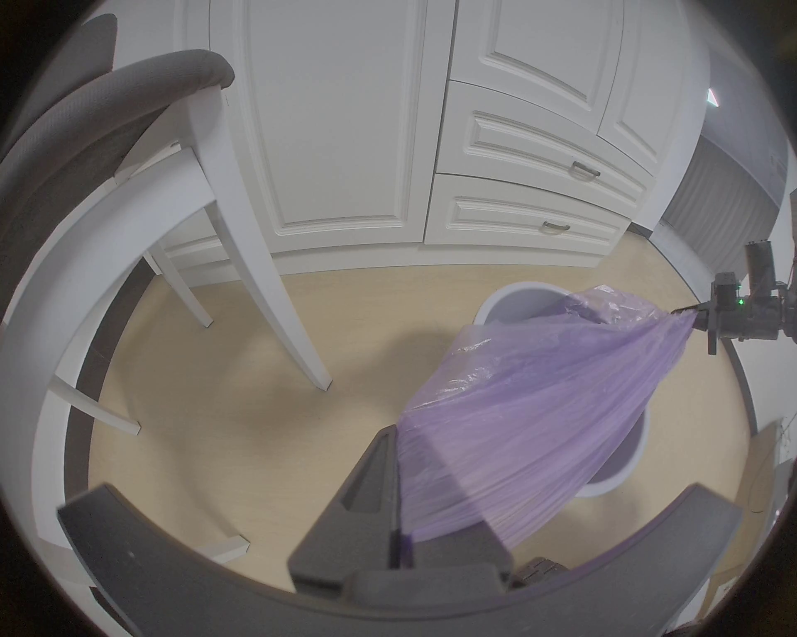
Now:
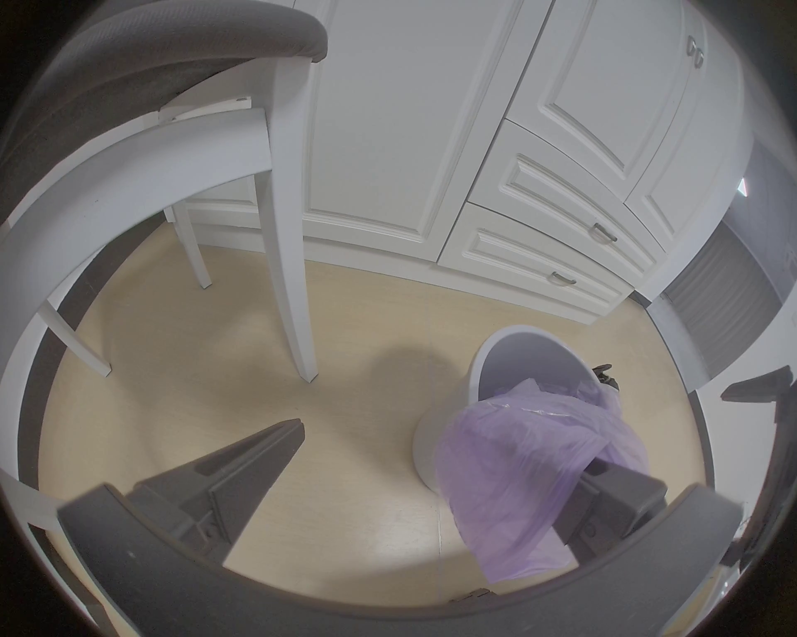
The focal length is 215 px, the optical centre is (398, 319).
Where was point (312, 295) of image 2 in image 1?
[310, 306]
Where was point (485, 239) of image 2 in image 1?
[464, 206]
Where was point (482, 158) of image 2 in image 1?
[438, 126]
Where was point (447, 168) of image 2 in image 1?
[406, 145]
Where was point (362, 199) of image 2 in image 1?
[331, 200]
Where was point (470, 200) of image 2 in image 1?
[438, 171]
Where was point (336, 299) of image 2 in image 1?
[333, 303]
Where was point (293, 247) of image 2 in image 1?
[263, 265]
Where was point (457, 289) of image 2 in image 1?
[452, 263]
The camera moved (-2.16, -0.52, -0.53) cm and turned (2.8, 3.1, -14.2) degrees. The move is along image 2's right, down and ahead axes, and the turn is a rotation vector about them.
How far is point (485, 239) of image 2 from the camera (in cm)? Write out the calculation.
In image 1: (464, 206)
Lens distortion: too large to triangulate
Depth by eye ≈ 48.5 cm
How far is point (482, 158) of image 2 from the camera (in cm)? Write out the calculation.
In image 1: (438, 126)
Lens distortion: too large to triangulate
Depth by eye ≈ 33.6 cm
